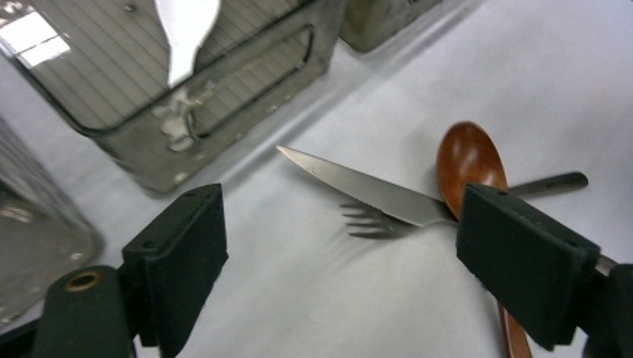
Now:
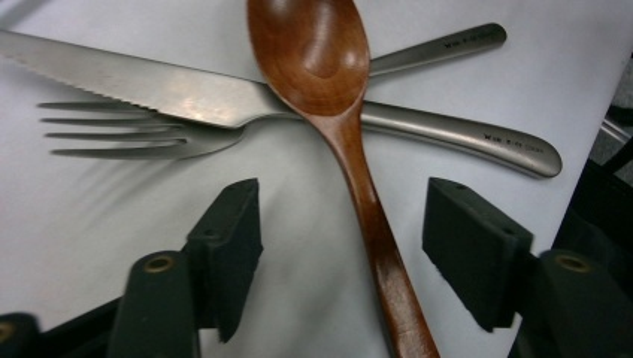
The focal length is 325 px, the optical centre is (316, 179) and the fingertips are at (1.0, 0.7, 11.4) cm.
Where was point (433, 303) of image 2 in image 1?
out of view
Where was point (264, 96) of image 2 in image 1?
[440, 209]
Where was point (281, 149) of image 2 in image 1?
[442, 242]
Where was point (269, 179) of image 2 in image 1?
[434, 260]
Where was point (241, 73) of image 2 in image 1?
[429, 194]
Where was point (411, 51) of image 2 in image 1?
[524, 187]
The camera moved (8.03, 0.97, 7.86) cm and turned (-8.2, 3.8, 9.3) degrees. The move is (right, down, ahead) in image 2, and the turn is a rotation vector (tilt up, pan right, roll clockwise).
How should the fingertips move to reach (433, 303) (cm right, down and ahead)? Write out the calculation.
In image 1: out of view, so can't triangulate
Depth: about 11.9 cm
Right of the camera = (x - centre x) * depth / focal length = (433 - 316) * 11.9 / 325 = 4.3 cm
Down from the camera = (y - centre y) * depth / focal length = (303 - 179) * 11.9 / 325 = 4.5 cm
From the fingertips = (right, down, depth) - fingertips = (4.3, 4.5, 11.9) - (1.0, 0.7, 11.4) = (3.3, 3.8, 0.5) cm
If I closed now, would that point be between the fingertips? no
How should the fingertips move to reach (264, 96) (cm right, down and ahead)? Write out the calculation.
In image 1: (440, 209)
Lens distortion: small
With the camera's turn undone = (440, 209) rotated by (8.2, -3.8, -9.3) degrees = (415, 144)
Disparity in x = 415 - 264 = 151 px
Pixels from centre = 415 - 316 = 99 px
Depth = (focal length * move right - pixels from centre * move ahead) / disparity = (325 * 8.03 - 99 * 7.86) / 151 = (2609.75 - 778.14) / 151 = 1831.61 / 151 = 12.1 cm
Right of the camera = (x - centre x) * depth / focal length = (264 - 316) * 12.1 / 325 = -1.9 cm
Down from the camera = (y - centre y) * depth / focal length = (96 - 179) * 12.1 / 325 = -3.1 cm
From the fingertips = (right, down, depth) - fingertips = (-1.9, -3.1, 12.1) - (1.0, 0.7, 11.4) = (-2.9, -3.8, 0.7) cm
If I closed now, would that point be between the fingertips? no
